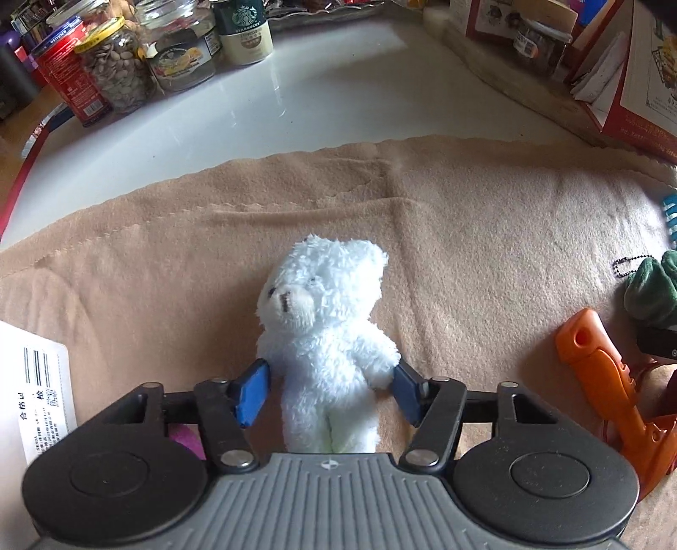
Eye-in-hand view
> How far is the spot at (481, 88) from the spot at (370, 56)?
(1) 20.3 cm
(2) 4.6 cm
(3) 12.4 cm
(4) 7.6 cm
3
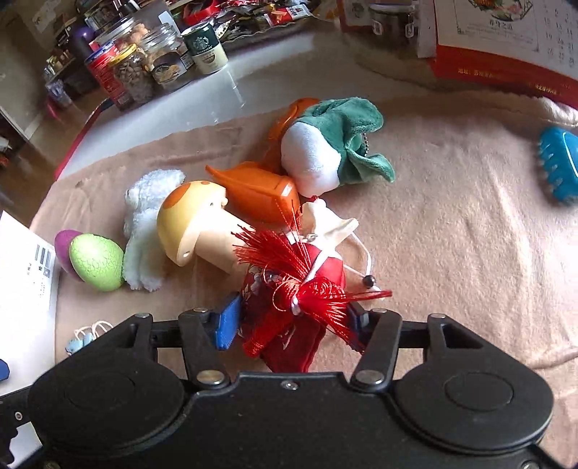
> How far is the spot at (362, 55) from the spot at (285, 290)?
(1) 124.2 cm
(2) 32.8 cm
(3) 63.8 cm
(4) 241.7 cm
2
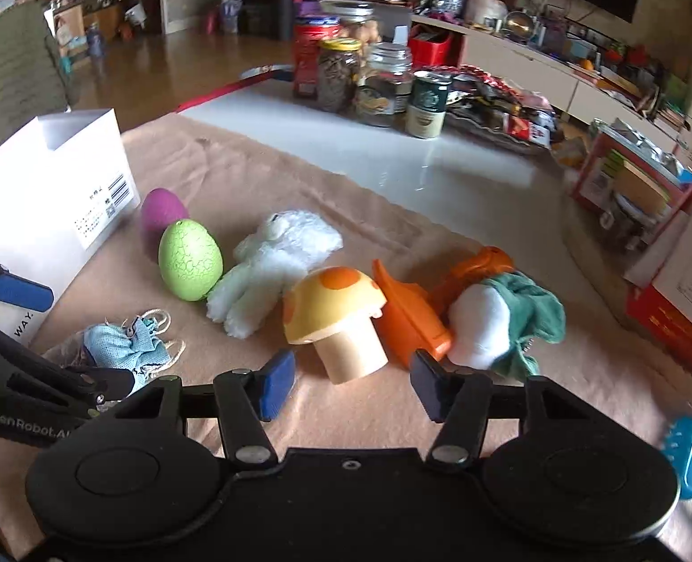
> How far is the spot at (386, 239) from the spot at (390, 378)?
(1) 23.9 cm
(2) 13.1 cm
2
